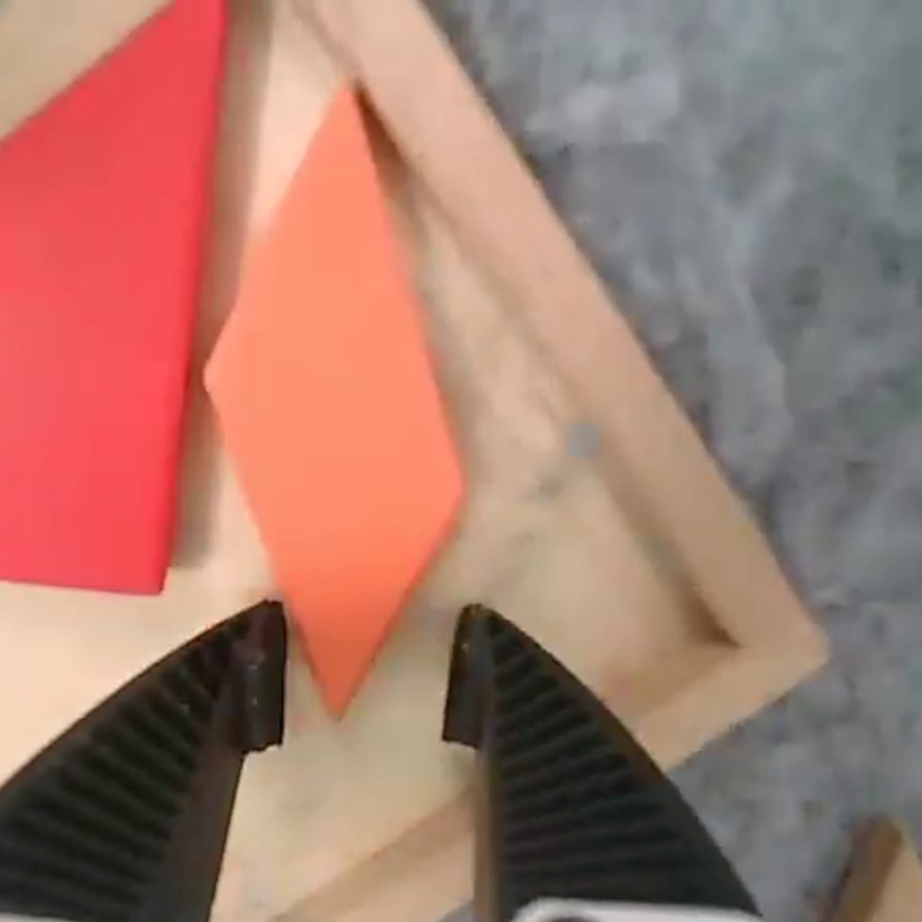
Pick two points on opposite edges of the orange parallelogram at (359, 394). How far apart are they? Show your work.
Real size ~ 2.7 cm
Opposite edges: (223, 435), (434, 372)
Size in the image = sqrt((434 - 223)**2 + (435 - 372)**2) = 220 px
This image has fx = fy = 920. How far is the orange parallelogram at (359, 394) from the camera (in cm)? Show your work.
Distance from the camera = focal length * real size / size in the image = 920 * 2.7 / 220 = 11.3 cm
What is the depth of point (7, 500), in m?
0.111
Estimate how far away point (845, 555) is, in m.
0.131
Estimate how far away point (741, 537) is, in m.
0.120
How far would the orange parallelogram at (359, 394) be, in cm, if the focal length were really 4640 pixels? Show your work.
Distance from the camera = focal length * real size / size in the image = 4640 * 2.7 / 220 = 56.9 cm
